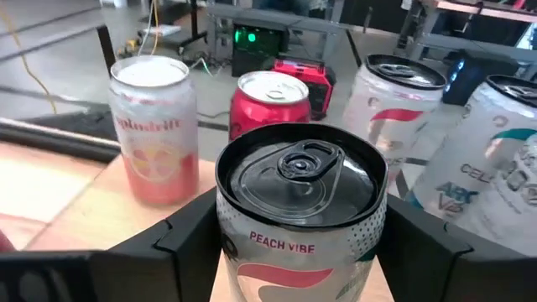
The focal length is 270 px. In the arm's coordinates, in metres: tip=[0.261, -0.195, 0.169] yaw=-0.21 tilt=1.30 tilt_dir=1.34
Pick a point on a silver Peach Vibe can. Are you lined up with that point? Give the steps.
Silver Peach Vibe can: pixel (299, 219)
Where the gripper would land if lowered vertically: (298, 198)
Offset right in the image ≈ -0.005 m
Offset up in the image ≈ -0.029 m
Image right, in the arm's axes = (cos(yaw), sin(yaw)) = (cos(-0.21), sin(-0.21)) = (0.978, -0.208)
Image up, in the arm's axes = (-sin(yaw), cos(yaw)) = (0.208, 0.978)
Move = offset right × image right + offset up × image up = -0.005 × (0.978, -0.208) + (-0.029) × (0.208, 0.978) = (-0.011, -0.027) m
Target = tip + move = (0.261, -0.195) + (-0.011, -0.027) = (0.250, -0.222) m
Distance to move = √((-0.011)² + (-0.027)²) = 0.029 m
Lined up (within 0.02 m)? 0.029 ≥ 0.02, so no
